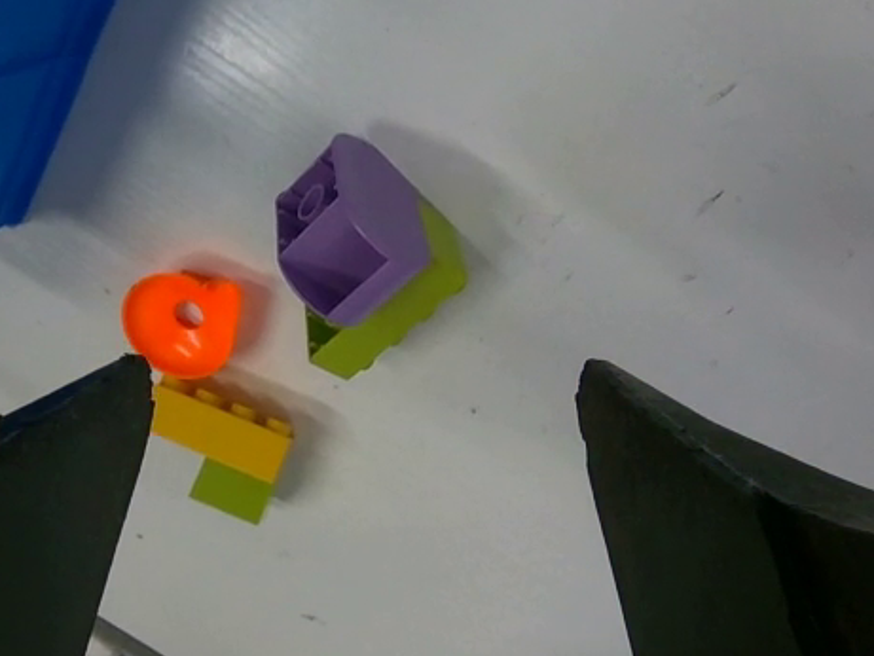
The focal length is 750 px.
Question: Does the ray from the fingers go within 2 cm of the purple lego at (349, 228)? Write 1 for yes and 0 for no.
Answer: 0

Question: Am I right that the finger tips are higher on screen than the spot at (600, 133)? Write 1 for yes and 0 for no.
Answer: 0.

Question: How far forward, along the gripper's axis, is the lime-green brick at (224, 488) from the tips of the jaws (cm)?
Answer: 5 cm.

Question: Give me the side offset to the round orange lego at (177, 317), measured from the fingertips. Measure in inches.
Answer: Left 3 in.

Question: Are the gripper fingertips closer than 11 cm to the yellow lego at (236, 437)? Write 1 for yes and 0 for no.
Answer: 0

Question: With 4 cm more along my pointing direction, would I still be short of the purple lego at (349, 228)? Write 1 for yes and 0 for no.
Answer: 1

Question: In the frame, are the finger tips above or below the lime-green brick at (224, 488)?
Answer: Above.

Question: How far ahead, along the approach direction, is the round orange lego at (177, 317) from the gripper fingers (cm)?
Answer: 11 cm.

